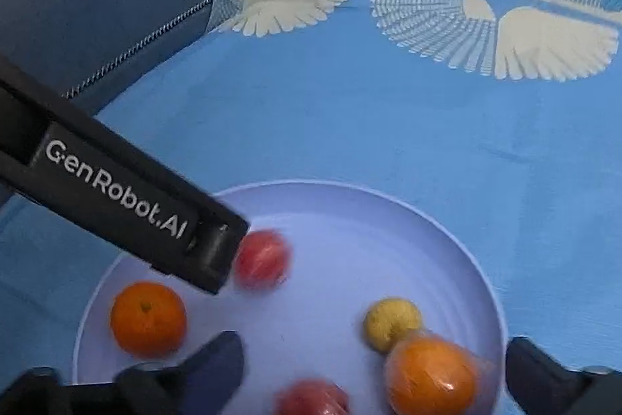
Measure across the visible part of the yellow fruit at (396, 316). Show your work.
True size: about 2.7 cm
Edges: (366, 339), (413, 304)
Apparent size = sqrt((413 - 366)^2 + (339 - 304)^2) = 59 px
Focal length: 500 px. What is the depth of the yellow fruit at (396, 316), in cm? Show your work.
Distance from the camera = focal length * true size / apparent size = 500 * 2.7 / 59 = 22.9 cm
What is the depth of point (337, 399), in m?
0.18
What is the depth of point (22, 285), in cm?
24.8
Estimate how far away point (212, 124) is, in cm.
36.7
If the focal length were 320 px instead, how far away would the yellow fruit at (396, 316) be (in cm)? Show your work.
Distance from the camera = focal length * true size / apparent size = 320 * 2.7 / 59 = 14.6 cm
